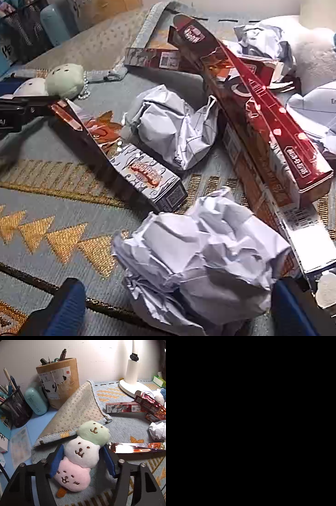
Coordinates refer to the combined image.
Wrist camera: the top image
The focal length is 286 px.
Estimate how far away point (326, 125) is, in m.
0.152
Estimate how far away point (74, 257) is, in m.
0.149
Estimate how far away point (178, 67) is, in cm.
20.8
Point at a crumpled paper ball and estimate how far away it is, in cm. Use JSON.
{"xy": [201, 276], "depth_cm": 8.5}
